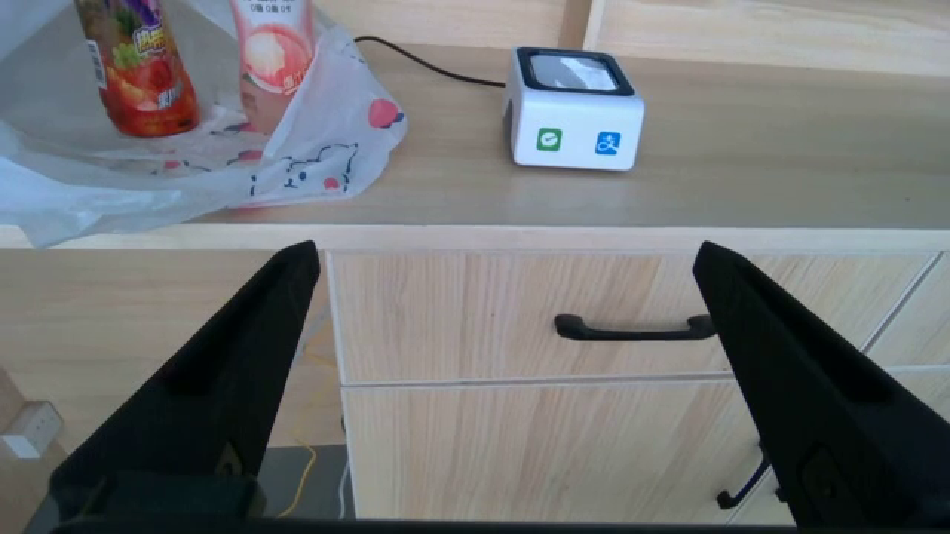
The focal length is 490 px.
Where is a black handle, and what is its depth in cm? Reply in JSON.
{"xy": [575, 331], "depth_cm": 36.3}
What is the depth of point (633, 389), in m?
0.43
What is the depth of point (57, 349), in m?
0.97
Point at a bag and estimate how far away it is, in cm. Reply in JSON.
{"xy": [94, 180], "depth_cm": 22.2}
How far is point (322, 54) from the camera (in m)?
0.38
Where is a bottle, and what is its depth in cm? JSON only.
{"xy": [146, 91], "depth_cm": 36.7}
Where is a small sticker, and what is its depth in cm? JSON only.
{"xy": [549, 134], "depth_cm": 37.0}
